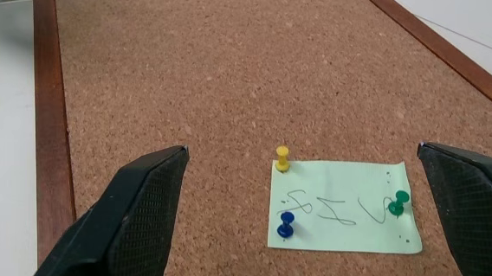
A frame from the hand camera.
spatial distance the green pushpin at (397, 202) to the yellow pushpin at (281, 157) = 6.3 cm
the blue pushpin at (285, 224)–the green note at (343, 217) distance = 3.0 cm
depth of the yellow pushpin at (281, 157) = 18.5 cm
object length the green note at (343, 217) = 7.3 cm
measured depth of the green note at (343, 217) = 17.4 cm
